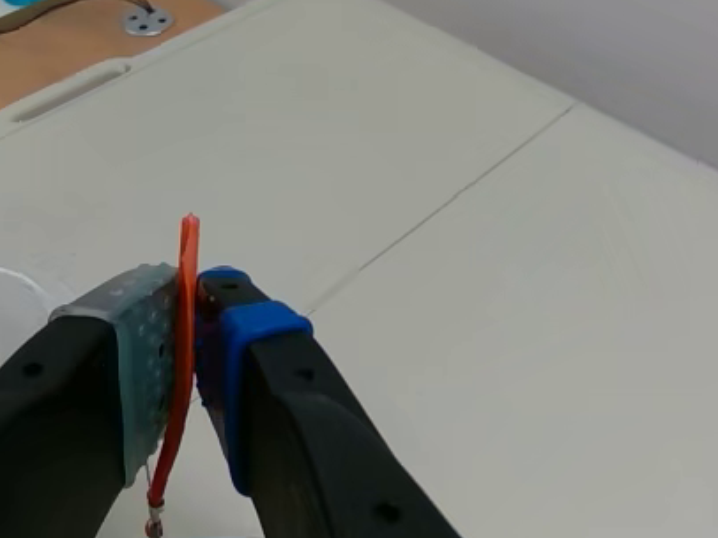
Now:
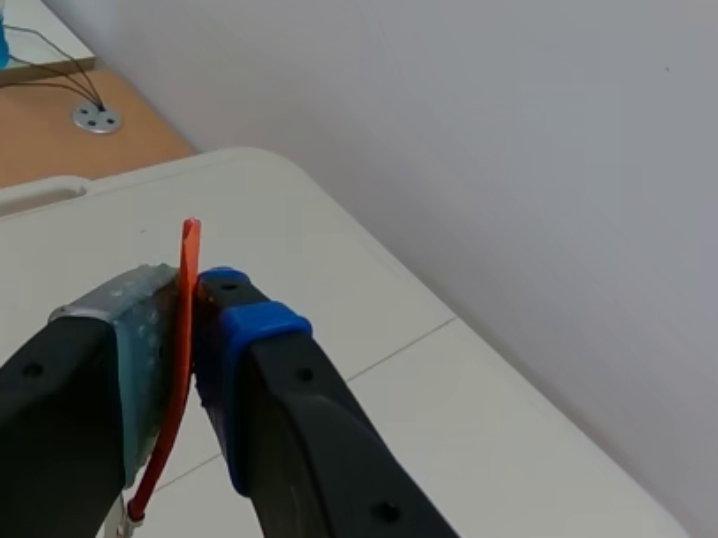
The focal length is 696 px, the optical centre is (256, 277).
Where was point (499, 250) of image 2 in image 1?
[616, 24]
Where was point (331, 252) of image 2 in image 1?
[412, 68]
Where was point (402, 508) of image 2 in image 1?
on the gripper
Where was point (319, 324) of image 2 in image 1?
[412, 145]
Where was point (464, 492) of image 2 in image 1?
[620, 290]
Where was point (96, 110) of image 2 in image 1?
[145, 13]
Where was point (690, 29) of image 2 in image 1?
out of view
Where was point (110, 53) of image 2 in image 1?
out of view
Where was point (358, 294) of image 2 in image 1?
[451, 105]
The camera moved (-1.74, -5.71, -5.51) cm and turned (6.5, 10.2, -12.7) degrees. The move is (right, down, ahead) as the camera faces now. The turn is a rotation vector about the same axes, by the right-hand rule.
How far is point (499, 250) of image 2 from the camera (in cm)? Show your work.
In image 1: (616, 24)
Lens distortion: small
Corrected for the turn = (616, 24) rotated by (-6.5, -10.2, 12.7) degrees = (497, 188)
Disparity in y = 188 - 250 = -62 px
Pixels from centre = 188 - 277 = -89 px
Depth = (focal length × move down - pixels from centre × move ahead) / disparity = (696 × (-5.71) - (-89) × (-5.51)) / (-62) = (-3974.16 - 490.39) / (-62) = -4464.55 / (-62) = 72.0 cm
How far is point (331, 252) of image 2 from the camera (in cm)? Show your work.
In image 1: (412, 68)
Lens distortion: small
Corrected for the turn = (412, 68) rotated by (-6.5, -10.2, 12.7) degrees = (315, 179)
Disparity in y = 179 - 252 = -73 px
Pixels from centre = 179 - 277 = -98 px
Depth = (focal length × move down - pixels from centre × move ahead) / disparity = (696 × (-5.71) - (-98) × (-5.51)) / (-73) = (-3974.16 - 539.98) / (-73) = -4514.14 / (-73) = 61.8 cm
